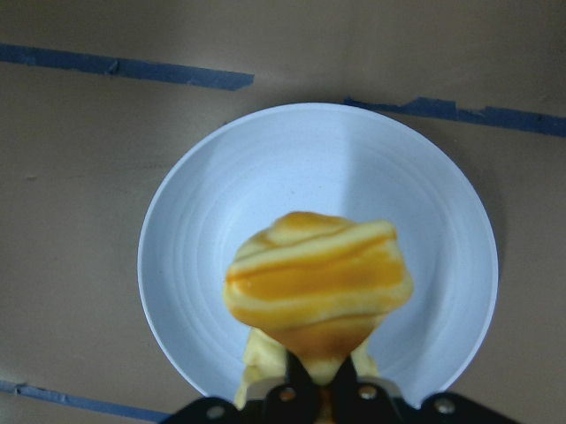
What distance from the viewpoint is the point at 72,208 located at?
0.258 metres

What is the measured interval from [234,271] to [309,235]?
1.11 inches

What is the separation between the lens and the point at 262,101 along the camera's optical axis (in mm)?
230

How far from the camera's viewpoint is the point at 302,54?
0.221m

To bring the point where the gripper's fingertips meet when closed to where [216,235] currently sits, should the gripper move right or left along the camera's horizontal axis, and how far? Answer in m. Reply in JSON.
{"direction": "left", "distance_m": 0.054}

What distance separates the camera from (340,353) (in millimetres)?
135

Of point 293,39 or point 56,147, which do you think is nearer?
point 293,39

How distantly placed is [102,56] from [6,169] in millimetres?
97

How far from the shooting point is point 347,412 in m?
0.107

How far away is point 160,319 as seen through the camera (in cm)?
24.4

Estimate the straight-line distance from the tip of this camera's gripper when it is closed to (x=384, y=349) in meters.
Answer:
0.115

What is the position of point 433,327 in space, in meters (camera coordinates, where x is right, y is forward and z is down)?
(0.087, 0.243, 0.070)

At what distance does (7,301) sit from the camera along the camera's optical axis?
28.1 cm

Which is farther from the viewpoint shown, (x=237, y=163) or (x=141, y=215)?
(x=141, y=215)

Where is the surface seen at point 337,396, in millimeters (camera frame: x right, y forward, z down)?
(14, 116, 53)

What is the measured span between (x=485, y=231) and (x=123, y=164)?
0.209m

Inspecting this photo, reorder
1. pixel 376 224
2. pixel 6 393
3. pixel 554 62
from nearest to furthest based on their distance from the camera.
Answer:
pixel 376 224 < pixel 554 62 < pixel 6 393

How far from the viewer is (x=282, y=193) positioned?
238 millimetres

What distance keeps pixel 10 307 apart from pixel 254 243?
0.773 feet

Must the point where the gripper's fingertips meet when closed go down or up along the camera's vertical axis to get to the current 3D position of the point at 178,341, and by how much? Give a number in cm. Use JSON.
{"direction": "down", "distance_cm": 2.2}

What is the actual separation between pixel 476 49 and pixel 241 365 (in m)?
0.230

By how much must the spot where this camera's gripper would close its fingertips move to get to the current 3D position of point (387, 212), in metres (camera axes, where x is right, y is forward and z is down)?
(0.046, 0.075, -0.058)

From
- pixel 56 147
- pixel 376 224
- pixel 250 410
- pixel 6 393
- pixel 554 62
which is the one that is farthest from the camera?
pixel 6 393

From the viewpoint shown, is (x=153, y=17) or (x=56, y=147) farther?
(x=56, y=147)

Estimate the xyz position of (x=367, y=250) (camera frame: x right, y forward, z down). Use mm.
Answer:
(26, 135, 14)

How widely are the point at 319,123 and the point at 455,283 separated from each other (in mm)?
120

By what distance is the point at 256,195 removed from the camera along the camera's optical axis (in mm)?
239
